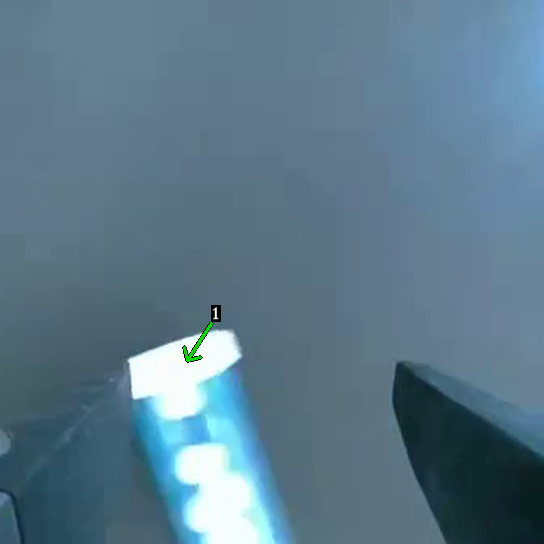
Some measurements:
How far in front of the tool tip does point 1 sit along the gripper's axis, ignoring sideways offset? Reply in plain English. Estimated 1.4 cm.
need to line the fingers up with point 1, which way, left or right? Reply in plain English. Easy: left.
